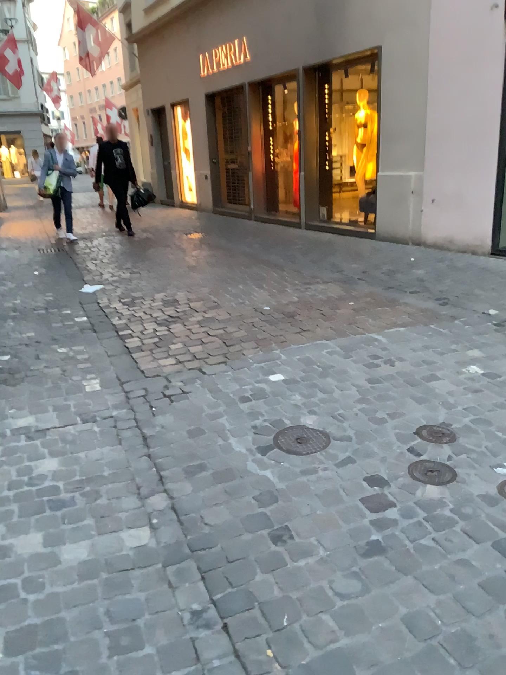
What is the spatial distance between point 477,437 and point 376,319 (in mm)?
1794

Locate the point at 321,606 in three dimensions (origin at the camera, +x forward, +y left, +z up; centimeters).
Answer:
(161, -20, -79)

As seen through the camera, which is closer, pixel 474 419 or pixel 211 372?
pixel 474 419

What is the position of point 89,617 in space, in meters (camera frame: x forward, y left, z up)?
(1.61, 0.46, -0.82)

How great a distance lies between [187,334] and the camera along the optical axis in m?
4.02

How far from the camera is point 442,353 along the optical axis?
339cm

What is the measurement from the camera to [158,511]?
6.79 ft

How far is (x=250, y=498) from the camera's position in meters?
2.11

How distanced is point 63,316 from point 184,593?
3426 millimetres

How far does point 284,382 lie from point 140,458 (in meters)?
0.98

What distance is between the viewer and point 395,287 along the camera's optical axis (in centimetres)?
497

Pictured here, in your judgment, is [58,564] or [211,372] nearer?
[58,564]

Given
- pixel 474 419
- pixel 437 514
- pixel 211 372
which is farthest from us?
pixel 211 372

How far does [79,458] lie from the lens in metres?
2.43

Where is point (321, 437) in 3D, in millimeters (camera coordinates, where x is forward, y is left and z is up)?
(2504, -311, -480)

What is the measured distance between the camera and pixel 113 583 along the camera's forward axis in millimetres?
1735

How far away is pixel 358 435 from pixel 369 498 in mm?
478

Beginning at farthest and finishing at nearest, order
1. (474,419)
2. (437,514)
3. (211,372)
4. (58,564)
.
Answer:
(211,372) → (474,419) → (437,514) → (58,564)

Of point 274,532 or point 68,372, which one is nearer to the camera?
point 274,532

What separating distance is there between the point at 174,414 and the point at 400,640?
5.31ft

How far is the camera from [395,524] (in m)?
1.90

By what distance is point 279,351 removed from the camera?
141 inches

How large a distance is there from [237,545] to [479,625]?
0.75 meters
